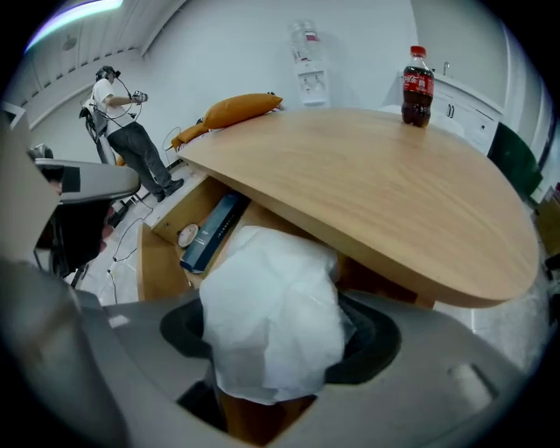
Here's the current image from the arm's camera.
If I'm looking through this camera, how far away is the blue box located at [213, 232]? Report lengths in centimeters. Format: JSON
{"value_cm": 19.9}
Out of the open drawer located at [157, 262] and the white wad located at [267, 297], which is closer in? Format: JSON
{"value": "white wad"}
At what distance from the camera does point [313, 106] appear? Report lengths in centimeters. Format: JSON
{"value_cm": 99.4}
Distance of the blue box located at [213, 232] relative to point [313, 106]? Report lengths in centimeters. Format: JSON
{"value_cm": 143.9}
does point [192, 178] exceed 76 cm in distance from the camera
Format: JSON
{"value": true}
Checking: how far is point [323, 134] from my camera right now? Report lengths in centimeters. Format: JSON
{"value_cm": 14.4}
